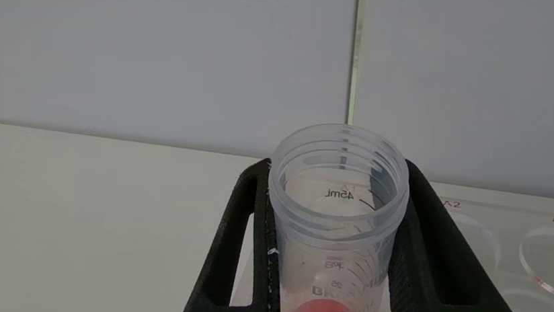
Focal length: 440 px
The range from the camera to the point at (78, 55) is 28.2 centimetres.
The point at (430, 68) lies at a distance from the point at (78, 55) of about 21.1 centimetres.
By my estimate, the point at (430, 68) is 23.4 centimetres from the camera.
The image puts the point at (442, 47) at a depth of 22.5 centimetres.
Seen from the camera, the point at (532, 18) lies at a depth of 20.7 centimetres.
